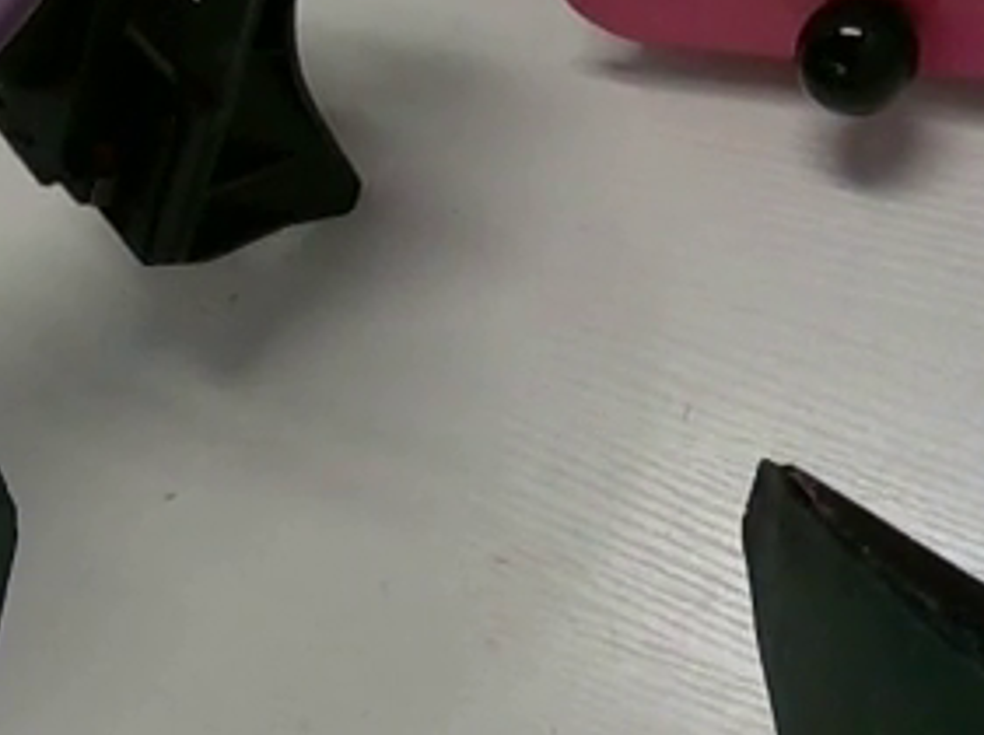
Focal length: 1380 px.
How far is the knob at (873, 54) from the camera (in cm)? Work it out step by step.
Actual size ~ 2.9 cm
Edges: (800, 54), (919, 54)
Size in pixels = 919 - 800 = 119 px
Depth = focal length * actual size / size in pixels = 1380 * 2.9 / 119 = 33.6 cm
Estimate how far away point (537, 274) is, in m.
0.40
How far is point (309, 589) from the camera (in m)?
0.38
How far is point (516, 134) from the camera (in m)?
0.42
